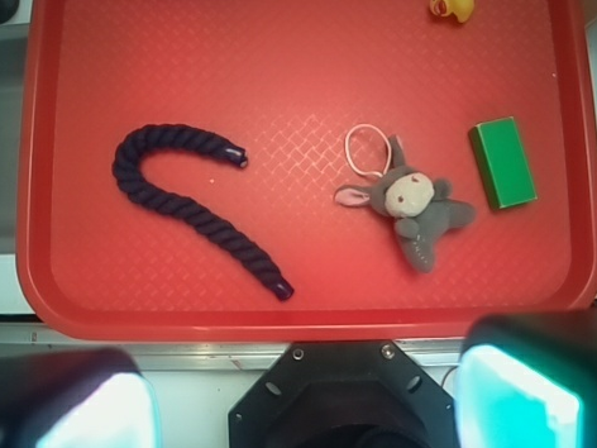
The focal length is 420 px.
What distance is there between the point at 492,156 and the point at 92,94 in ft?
0.949

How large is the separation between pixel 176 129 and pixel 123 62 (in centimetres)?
7.5

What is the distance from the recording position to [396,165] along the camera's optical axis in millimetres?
277

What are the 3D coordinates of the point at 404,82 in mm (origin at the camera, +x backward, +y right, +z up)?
(-301, 77, 103)

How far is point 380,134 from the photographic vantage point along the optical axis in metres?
0.294

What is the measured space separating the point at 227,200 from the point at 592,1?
304 mm

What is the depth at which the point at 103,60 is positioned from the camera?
1.000ft

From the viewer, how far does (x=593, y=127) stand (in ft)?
0.938

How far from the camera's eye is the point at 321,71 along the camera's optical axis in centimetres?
30.0

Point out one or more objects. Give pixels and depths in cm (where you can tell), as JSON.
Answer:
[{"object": "plush mouse", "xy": [419, 208], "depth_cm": 25.9}, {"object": "blue rope", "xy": [186, 204]}, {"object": "red tray", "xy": [307, 33], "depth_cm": 30.4}]

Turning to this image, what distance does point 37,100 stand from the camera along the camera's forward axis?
292 mm

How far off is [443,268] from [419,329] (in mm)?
47

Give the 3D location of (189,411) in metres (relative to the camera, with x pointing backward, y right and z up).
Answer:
(-0.285, -0.076, -0.130)

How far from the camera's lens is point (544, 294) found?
0.288 meters

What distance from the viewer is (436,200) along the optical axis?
0.871ft
